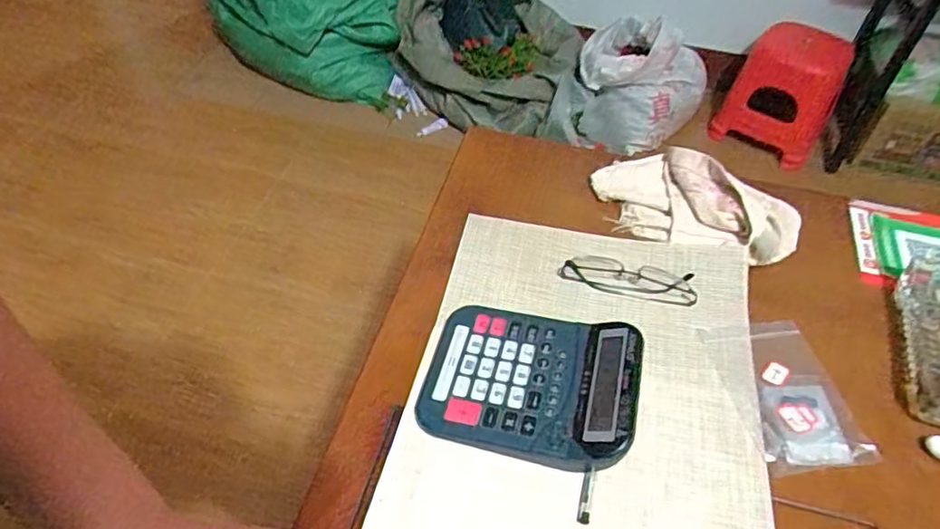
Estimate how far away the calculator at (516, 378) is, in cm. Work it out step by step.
Edges: (420, 386), (637, 410)
True size ≈ 18.7 cm
Size in pixels = √((637 - 420)² + (410 - 386)²) = 218 px
Focal length ≈ 630 px
Depth = focal length × true size / size in pixels = 630 × 18.7 / 218 = 54.0 cm
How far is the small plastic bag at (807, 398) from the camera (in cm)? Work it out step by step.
Edges: (789, 320), (809, 470)
True size ≈ 13.5 cm
Size in pixels = √((809 - 789)² + (470 - 320)²) = 151 px
Depth = focal length × true size / size in pixels = 630 × 13.5 / 151 = 56.3 cm
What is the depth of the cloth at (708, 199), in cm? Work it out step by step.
Edges: (590, 175), (800, 229)
True size ≈ 24.1 cm
Size in pixels = √((800 - 590)² + (229 - 175)²) = 217 px
Depth = focal length × true size / size in pixels = 630 × 24.1 / 217 = 70.0 cm
